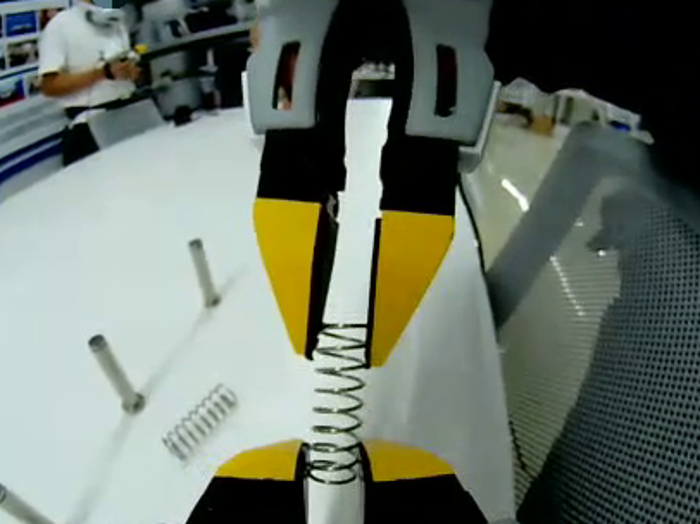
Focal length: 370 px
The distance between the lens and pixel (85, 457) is 0.15 meters.
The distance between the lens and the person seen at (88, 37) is 0.96 meters.
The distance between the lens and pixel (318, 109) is 0.10 meters.
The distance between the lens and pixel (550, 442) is 0.18 meters.
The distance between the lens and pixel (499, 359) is 0.23 meters.
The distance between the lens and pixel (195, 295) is 0.30 meters.
